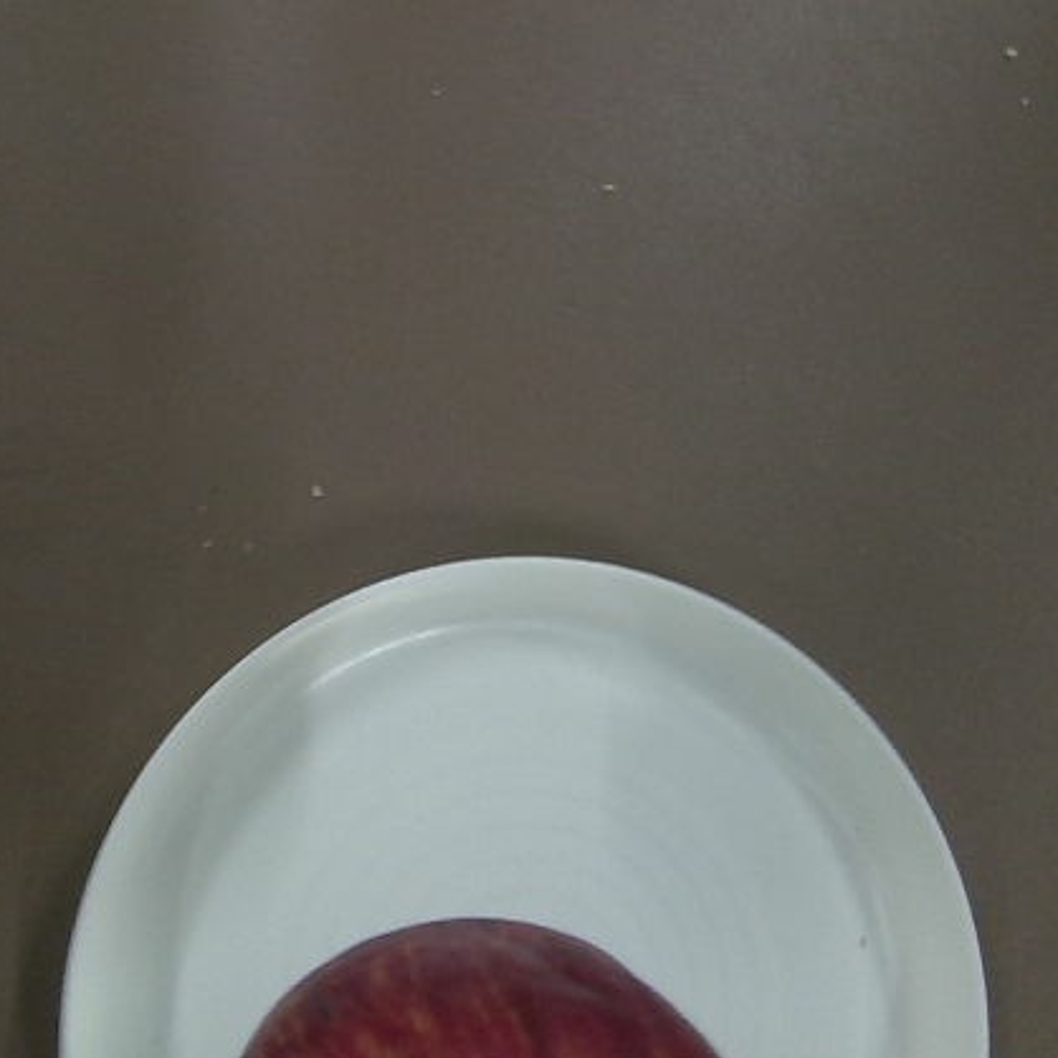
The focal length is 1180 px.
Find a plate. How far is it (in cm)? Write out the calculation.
Position in the image: (578, 747)
Edge pixels: (102, 845), (947, 845)
Apparent span = 947 - 102 = 845 px
Actual span ≈ 17.8 cm
Distance = focal length · actual span / apparent span = 1180 · 17.8 / 845 = 24.9 cm
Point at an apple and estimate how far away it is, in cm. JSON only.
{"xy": [454, 1026], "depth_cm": 13.8}
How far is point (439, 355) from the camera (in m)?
0.267
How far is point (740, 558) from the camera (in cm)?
27.0
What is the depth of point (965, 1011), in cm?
24.9
